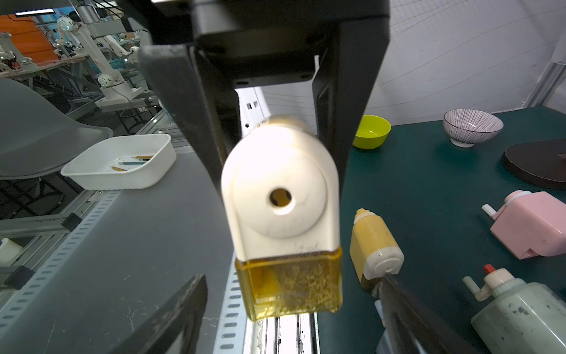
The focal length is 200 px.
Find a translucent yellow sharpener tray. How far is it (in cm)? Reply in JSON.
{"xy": [289, 284], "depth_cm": 8.7}
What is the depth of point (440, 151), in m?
0.51
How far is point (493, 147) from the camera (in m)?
0.51
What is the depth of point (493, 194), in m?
0.40
